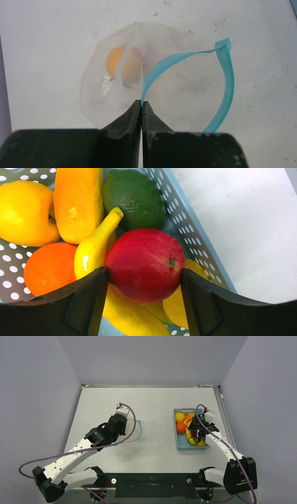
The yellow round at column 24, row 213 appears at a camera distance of 15.8 cm.
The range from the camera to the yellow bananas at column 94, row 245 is 14.8 cm.
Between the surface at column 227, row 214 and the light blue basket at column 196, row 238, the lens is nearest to the light blue basket at column 196, row 238.
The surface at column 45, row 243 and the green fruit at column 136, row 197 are 12.6 cm apart.
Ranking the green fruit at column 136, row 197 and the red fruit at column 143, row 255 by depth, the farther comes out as the green fruit.
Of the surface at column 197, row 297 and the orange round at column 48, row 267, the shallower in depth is the surface at column 197, row 297.
